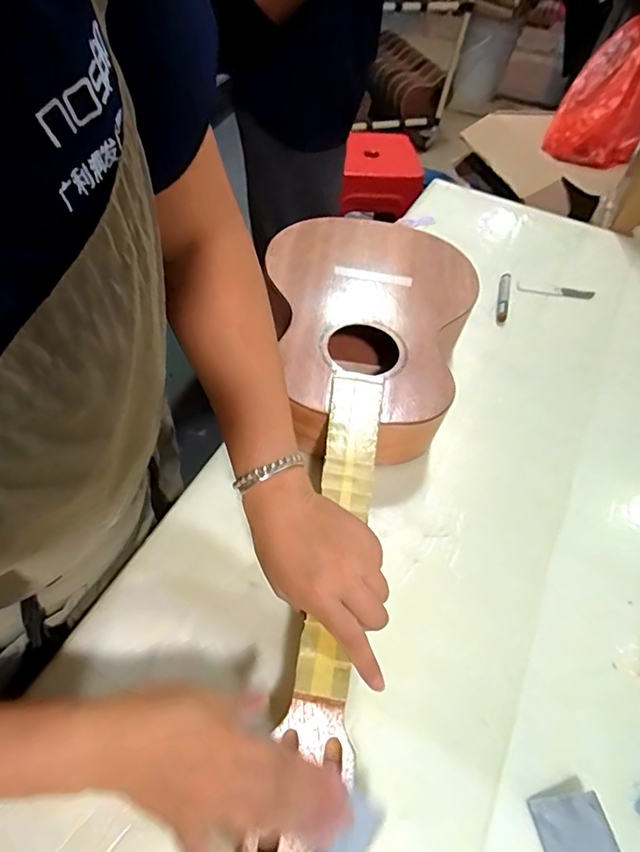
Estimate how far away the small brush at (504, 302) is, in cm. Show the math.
Edge pixels: (506, 273), (500, 326)
Physical size parallel to the image plane ≈ 7.0 cm
Size in pixels = √((506 − 500)² + (326 − 273)²) = 53 px
Focal length ≈ 520 px
Depth = focal length × physical size ÷ size in pixels = 520 × 7.0 ÷ 53 = 68.7 cm
